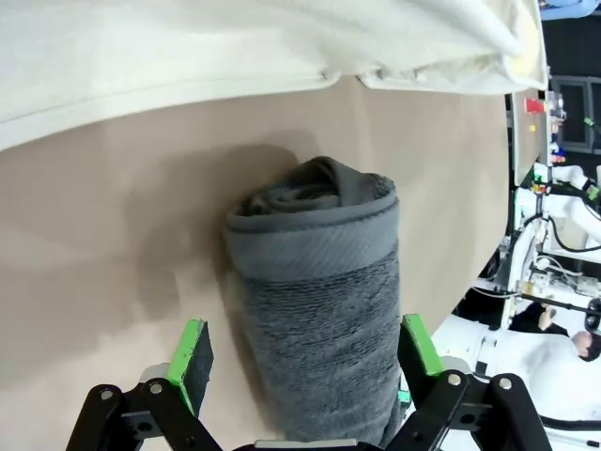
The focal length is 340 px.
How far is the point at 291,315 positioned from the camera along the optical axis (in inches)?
5.77

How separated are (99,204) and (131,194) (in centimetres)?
1.6

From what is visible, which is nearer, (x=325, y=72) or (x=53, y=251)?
(x=53, y=251)

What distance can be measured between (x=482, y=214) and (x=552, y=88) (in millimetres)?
3957

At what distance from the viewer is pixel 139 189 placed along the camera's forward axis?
14.3cm

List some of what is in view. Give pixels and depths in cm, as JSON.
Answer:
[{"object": "dark grey towel", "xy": [319, 301], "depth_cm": 14.6}]

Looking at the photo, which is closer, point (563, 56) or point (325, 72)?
point (325, 72)

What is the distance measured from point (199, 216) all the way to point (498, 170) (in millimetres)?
620

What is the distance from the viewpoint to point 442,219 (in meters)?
0.390

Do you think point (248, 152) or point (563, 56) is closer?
point (248, 152)

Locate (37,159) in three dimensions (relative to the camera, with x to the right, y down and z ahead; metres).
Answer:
(-0.107, -0.029, 0.107)

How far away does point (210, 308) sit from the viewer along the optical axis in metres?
0.178

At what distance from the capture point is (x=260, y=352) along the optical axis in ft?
0.544

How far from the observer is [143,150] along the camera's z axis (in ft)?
0.464

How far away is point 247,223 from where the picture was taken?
14.4 cm

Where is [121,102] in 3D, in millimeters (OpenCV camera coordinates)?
(-77, -56, 127)

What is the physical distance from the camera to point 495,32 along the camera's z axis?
0.266ft

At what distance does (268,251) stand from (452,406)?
0.301ft
